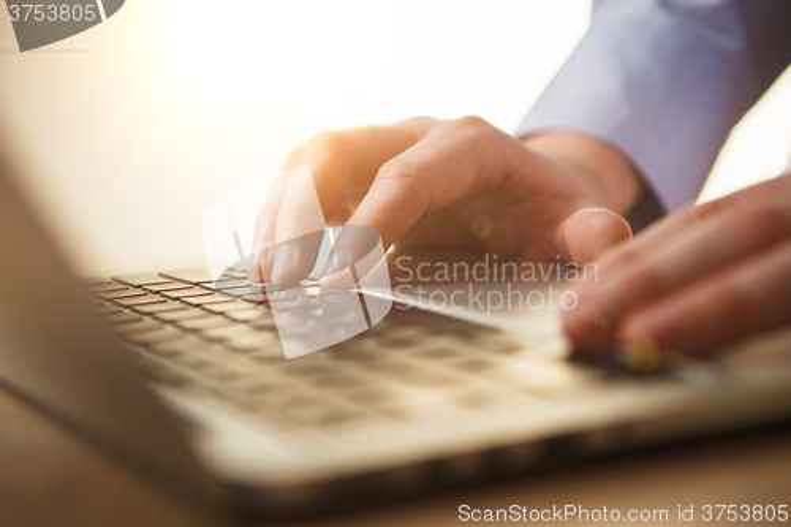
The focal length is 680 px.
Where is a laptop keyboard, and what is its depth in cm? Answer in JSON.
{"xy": [328, 379], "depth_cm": 21.8}
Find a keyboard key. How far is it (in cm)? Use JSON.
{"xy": [321, 415], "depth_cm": 19.6}
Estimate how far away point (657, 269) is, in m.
0.258
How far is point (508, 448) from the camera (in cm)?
18.8
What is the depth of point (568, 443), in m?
0.192
